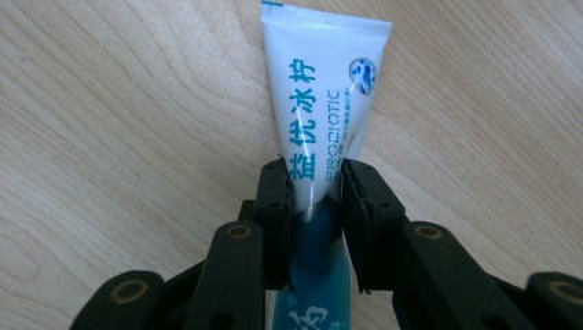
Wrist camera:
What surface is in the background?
It is a light surface with a wood-grain pattern.
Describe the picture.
A black two-fingered gripper holds a white and teal tube over a pale wood-grain surface.
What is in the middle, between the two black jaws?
It is a white and teal squeeze tube with Chinese lettering and the word PROBIOTIC.
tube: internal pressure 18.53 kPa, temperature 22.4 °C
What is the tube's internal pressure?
18.53 kPa
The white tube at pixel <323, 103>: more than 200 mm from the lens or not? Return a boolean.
false
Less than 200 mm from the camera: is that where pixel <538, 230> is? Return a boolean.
true
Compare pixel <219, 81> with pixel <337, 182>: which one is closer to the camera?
pixel <337, 182>
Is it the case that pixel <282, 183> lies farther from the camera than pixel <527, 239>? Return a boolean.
false
